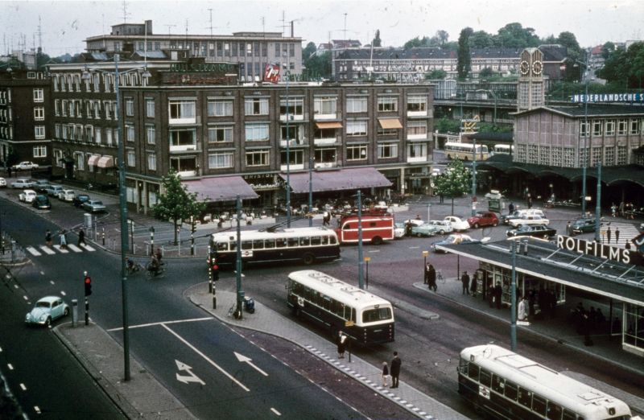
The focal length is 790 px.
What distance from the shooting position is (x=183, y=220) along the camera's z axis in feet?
218

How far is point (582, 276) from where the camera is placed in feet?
131

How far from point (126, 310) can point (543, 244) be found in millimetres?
26164

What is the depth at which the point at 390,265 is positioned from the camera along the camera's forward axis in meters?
58.5

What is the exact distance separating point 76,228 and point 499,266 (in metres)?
42.0

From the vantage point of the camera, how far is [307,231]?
58.0 meters

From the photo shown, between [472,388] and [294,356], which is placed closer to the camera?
[472,388]

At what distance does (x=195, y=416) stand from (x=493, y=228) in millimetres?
49519

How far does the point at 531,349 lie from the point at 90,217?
4526cm

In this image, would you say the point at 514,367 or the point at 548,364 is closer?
the point at 514,367

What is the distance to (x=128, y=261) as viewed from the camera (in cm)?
5681

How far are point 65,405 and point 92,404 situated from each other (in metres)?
1.02

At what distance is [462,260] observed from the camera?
196 feet

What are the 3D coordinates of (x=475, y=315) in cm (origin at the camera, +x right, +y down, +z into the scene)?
(873, 603, 4491)

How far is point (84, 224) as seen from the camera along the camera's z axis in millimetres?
71875

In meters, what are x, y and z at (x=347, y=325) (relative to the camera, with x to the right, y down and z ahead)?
(1.23, 5.60, 38.25)

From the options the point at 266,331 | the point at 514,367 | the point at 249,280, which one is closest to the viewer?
the point at 514,367

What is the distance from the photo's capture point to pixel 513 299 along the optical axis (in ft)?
116

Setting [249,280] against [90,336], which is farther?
[249,280]

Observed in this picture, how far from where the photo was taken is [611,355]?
37.5 meters

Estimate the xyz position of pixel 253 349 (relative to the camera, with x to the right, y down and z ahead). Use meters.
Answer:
(-3.35, 6.89, 38.88)

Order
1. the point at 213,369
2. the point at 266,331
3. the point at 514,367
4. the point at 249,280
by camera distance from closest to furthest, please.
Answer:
the point at 514,367 < the point at 213,369 < the point at 266,331 < the point at 249,280

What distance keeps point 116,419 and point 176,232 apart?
3678 centimetres
